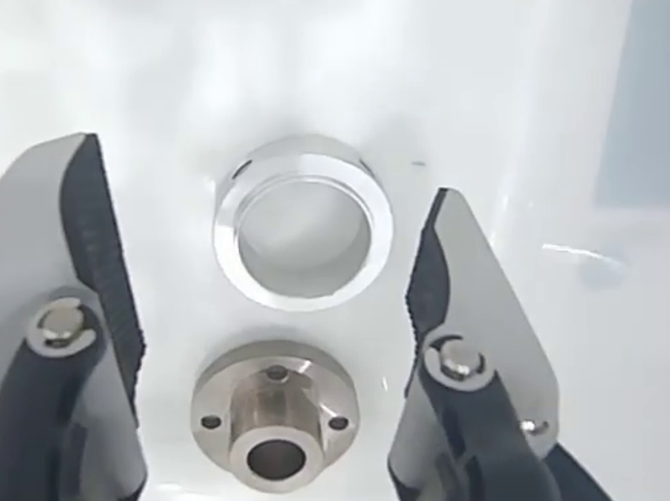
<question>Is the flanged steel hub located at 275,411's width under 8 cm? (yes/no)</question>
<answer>Yes.</answer>
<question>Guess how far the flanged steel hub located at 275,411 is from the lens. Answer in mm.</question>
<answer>194</answer>
